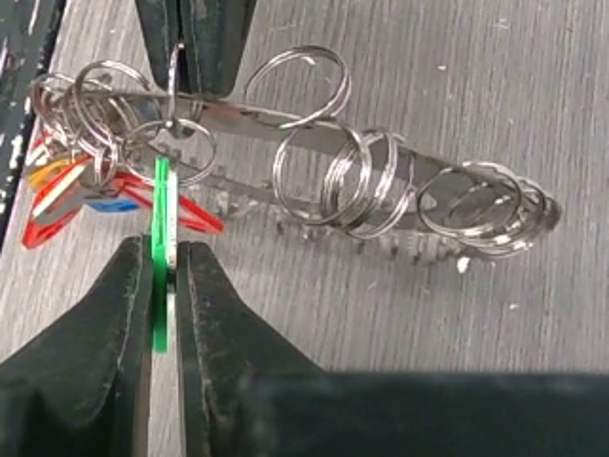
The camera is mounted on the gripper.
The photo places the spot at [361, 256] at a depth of 12.6 inches.
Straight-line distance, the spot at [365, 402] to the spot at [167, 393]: 11.2 inches.
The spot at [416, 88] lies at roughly 13.1 inches from the camera.
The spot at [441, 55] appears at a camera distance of 13.2 inches.
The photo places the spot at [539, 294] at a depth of 12.7 inches.
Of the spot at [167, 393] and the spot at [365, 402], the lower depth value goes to the spot at [365, 402].
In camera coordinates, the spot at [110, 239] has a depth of 12.4 inches.
